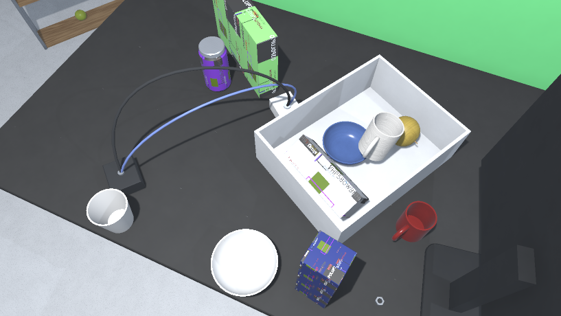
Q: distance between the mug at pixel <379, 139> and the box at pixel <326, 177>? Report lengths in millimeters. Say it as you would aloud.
one hundred forty-seven millimetres
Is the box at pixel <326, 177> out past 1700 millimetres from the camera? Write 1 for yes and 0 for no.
0
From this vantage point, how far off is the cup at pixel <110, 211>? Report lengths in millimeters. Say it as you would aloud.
nine hundred eight millimetres
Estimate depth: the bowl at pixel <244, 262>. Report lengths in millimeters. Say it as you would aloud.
eight hundred sixty-two millimetres
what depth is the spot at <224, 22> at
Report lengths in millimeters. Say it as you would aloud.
one thousand ninety millimetres
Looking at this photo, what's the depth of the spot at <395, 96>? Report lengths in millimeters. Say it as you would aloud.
one thousand forty-four millimetres
